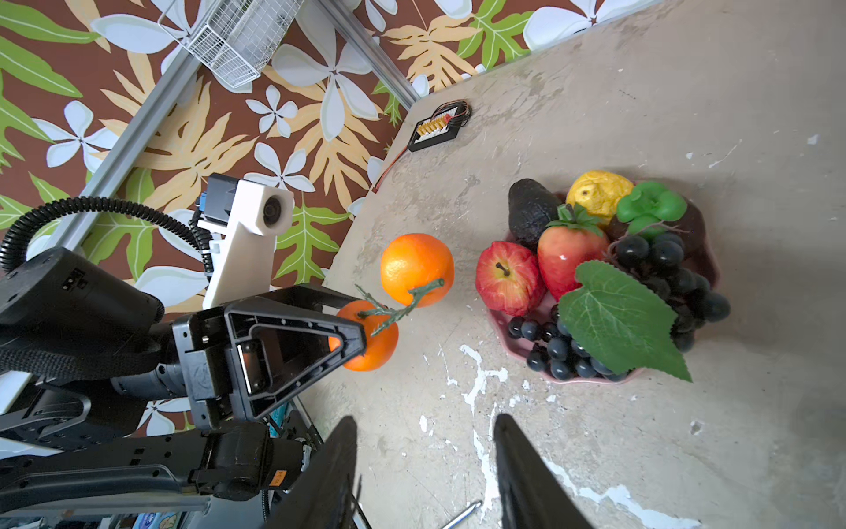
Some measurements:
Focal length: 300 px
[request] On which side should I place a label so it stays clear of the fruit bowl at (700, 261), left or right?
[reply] Left.
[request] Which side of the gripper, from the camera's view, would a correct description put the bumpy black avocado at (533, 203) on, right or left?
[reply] Right.
